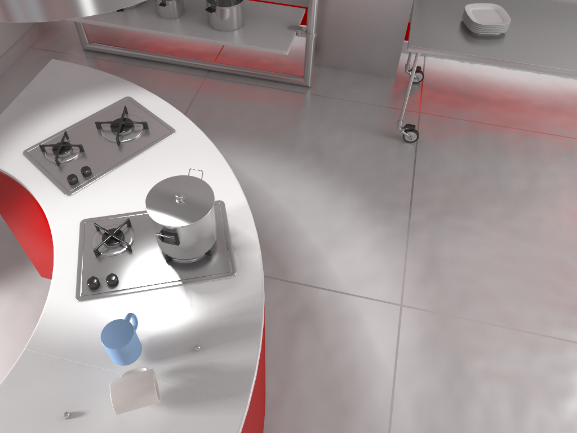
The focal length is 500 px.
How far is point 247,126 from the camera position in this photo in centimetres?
321

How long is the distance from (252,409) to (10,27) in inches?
133

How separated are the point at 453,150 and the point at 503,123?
1.56 feet

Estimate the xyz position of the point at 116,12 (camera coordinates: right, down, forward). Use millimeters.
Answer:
(-1119, -1324, 3248)

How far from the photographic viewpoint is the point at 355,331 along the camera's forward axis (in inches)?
91.5

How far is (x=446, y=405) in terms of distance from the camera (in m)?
2.12

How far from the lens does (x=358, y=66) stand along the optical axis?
3573mm

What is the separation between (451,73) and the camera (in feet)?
12.0

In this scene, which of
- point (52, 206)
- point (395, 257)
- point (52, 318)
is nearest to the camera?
point (52, 318)

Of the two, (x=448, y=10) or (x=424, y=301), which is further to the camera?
(x=448, y=10)

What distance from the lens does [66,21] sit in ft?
12.9

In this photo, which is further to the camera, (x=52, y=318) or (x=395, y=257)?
(x=395, y=257)

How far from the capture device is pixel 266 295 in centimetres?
243

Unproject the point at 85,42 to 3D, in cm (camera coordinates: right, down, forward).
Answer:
(-147, -126, 362)

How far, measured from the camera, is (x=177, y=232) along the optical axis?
1.35 meters

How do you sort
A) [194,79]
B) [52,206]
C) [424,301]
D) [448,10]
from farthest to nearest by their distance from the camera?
[194,79]
[448,10]
[424,301]
[52,206]

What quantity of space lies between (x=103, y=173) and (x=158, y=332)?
642 millimetres

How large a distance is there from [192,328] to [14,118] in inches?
44.9

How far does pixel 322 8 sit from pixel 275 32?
0.40 metres

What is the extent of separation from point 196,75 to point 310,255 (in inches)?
67.2

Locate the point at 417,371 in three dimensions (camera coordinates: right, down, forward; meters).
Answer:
(0.57, 0.69, 2.21)

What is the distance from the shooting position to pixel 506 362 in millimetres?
2253

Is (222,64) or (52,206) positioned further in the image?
(222,64)
